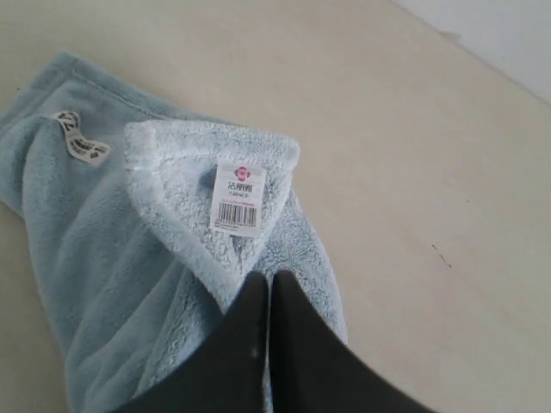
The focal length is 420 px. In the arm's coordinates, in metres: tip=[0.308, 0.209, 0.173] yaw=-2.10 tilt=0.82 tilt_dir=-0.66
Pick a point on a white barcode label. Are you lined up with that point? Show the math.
White barcode label: pixel (237, 200)
Going straight down, the gripper lands at: (228, 355)
Gap right in the image ≈ -0.004 m
Gap up in the image ≈ 0.080 m
Image right, in the arm's axes = (cos(yaw), sin(yaw)) = (cos(-2.10), sin(-2.10)) = (-0.505, -0.863)
Image up, in the arm's axes = (-sin(yaw), cos(yaw)) = (0.863, -0.505)
Move = gap right · image right + gap up · image up = -0.004 · (-0.505, -0.863) + 0.080 · (0.863, -0.505) = (0.071, -0.037) m
New position = tip + move = (0.308, 0.209) + (0.071, -0.037) = (0.379, 0.172) m
Distance to move = √(0.071² + (-0.037)²) = 0.080 m
Lined up (within 0.02 m)? 0.080 ≥ 0.02, so no
